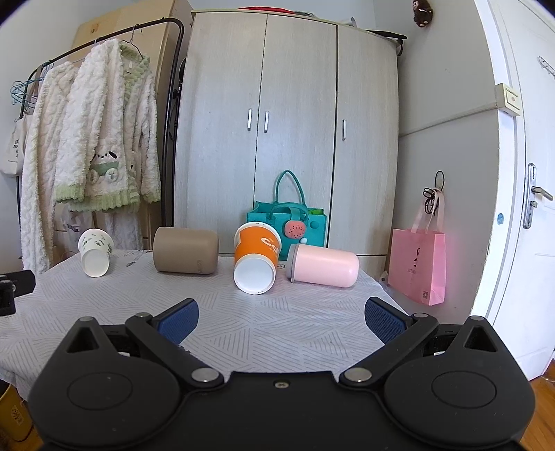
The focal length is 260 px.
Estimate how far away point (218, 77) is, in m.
0.95
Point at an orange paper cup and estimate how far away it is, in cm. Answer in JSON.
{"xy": [257, 241], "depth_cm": 41.0}
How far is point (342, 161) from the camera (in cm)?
113.7
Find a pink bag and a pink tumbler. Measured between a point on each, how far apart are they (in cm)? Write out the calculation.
Pink bag: at (417, 262), depth ≈ 91.4 cm
Pink tumbler: at (309, 263), depth ≈ 40.8 cm
Offset in the image plane ≈ 49.3 cm
Depth offset = 91.4 - 40.8 = 50.6 cm
Total distance = √(offset in the image plane² + depth offset²) = √(49.3² + 50.6²) = 70.6 cm
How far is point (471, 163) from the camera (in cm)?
68.2
